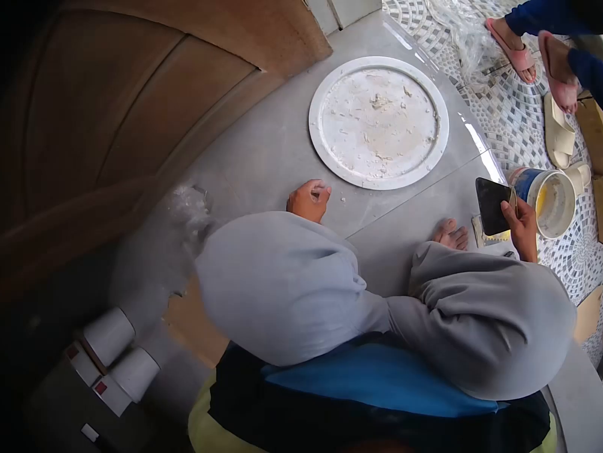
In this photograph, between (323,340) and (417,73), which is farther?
(417,73)

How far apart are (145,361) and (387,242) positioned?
83.45 inches

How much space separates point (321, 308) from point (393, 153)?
38.7 cm

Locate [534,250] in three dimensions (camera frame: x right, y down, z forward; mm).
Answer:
(413, 38, 253)

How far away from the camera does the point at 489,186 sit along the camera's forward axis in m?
0.33

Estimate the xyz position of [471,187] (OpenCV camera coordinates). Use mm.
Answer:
(372, -92, 407)

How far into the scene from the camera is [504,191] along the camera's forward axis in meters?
0.30

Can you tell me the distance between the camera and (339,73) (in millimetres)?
414

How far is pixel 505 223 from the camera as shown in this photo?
1.011ft

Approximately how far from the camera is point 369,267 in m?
0.54

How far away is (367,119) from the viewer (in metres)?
0.44

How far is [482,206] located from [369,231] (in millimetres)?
269

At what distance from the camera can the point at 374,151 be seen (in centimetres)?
45.9

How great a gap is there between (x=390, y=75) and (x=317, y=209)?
333mm

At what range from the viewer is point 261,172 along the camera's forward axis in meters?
0.56

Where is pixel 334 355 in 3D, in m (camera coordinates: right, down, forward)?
(0.034, 0.142, 0.226)

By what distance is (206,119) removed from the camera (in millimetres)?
449

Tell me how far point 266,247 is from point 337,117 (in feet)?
1.31

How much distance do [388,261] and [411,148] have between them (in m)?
0.27
